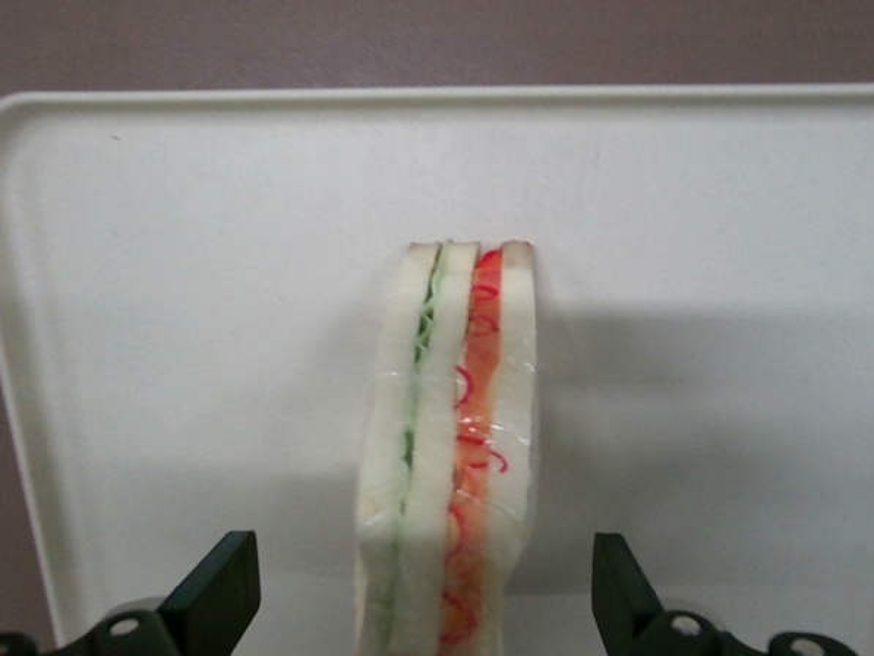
lateral correction for the sandwich (centimeters)	right: 0.6
